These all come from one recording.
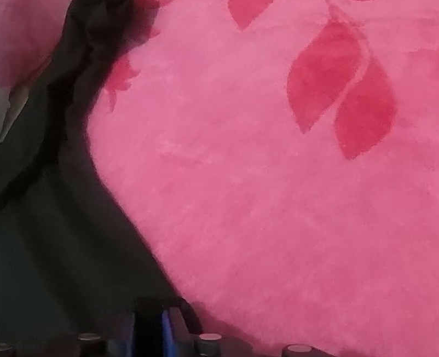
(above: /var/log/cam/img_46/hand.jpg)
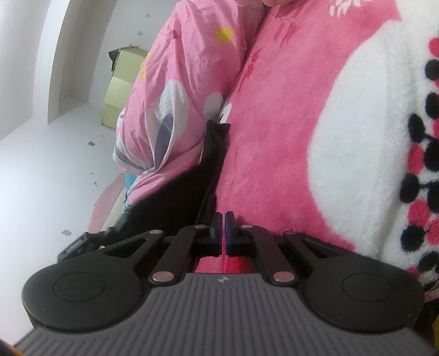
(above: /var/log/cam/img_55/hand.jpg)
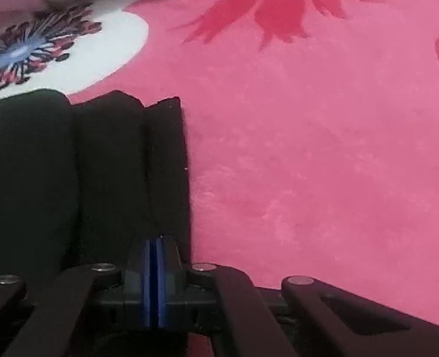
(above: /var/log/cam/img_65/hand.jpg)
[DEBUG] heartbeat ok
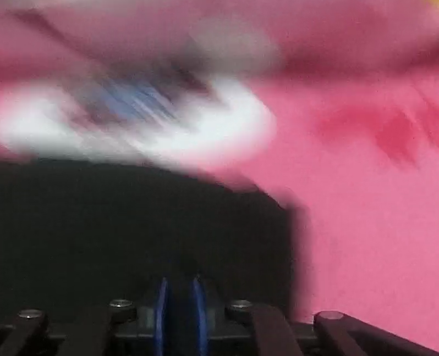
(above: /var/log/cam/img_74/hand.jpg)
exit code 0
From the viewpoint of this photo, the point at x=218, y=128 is 30.5 cm away.
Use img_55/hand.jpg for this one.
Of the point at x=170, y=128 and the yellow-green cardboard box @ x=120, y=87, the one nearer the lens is the point at x=170, y=128.
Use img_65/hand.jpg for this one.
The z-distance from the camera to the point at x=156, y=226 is 16.8 cm.
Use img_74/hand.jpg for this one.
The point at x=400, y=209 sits 21.9 cm from the camera.
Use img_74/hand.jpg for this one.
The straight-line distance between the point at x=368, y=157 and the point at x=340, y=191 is 4.2 cm.
